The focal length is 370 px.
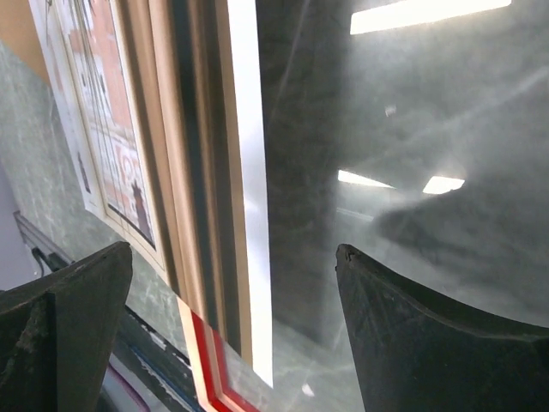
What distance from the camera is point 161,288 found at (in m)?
0.338

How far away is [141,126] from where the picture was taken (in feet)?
0.731

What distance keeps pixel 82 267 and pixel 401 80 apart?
0.397 ft

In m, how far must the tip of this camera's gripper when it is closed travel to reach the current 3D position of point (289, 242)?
0.057

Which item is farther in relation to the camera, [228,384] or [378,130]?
[228,384]

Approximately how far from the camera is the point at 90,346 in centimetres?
10.6

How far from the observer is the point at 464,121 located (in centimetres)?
12.4

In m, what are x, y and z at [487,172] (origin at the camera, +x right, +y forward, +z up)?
(0.069, 0.125, 0.011)

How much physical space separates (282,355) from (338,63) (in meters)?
0.182

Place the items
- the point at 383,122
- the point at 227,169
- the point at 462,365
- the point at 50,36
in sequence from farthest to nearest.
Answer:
the point at 50,36, the point at 227,169, the point at 383,122, the point at 462,365

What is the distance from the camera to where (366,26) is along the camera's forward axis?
0.436 feet

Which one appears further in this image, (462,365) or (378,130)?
(378,130)

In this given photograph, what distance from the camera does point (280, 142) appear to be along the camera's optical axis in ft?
0.586

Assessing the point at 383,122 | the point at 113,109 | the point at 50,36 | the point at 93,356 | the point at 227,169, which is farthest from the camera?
the point at 50,36

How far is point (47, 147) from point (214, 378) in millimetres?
327

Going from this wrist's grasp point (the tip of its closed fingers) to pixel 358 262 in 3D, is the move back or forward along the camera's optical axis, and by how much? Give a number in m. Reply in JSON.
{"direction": "back", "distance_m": 0.025}

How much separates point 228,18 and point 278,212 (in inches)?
3.80

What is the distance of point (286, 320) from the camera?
226 millimetres

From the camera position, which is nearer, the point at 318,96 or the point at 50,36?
the point at 318,96

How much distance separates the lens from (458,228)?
5.43 inches

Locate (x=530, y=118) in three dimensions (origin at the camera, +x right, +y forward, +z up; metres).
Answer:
(0.074, 0.112, 0.025)

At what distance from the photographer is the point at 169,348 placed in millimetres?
380

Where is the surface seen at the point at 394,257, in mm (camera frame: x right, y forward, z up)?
(50, 160, -22)

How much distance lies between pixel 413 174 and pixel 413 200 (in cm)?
1.0

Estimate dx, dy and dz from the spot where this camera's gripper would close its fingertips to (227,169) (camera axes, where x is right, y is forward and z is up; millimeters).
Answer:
(-5, 23, 35)

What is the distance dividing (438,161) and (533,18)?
0.047 meters

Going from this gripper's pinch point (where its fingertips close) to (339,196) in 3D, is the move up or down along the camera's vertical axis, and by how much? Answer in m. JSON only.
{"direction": "up", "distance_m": 0.022}
